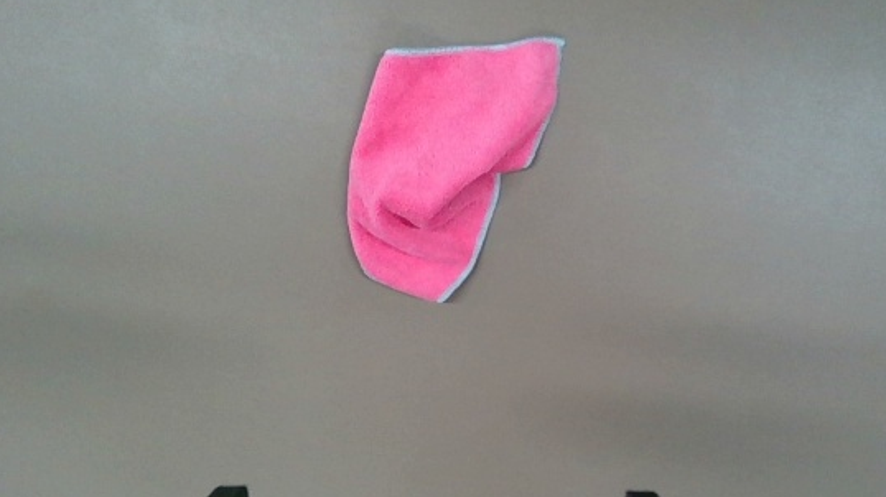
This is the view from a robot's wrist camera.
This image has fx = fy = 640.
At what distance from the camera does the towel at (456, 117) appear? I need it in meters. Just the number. 0.538
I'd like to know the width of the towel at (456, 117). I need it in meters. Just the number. 0.130
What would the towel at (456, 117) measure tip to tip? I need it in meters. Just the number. 0.220
